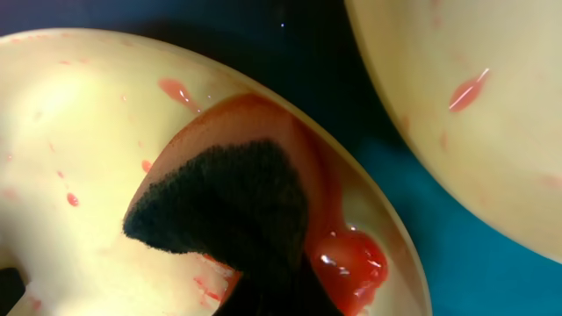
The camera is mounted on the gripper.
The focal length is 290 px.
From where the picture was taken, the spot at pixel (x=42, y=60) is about 89 mm away.
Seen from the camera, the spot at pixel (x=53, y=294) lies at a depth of 142 mm.
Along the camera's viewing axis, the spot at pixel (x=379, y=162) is 89 mm out.
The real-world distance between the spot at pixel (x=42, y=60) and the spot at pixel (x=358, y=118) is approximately 100 mm.
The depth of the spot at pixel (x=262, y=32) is 81 mm.
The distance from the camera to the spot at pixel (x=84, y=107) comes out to 95 mm.
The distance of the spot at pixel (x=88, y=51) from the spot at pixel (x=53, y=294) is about 129 mm.
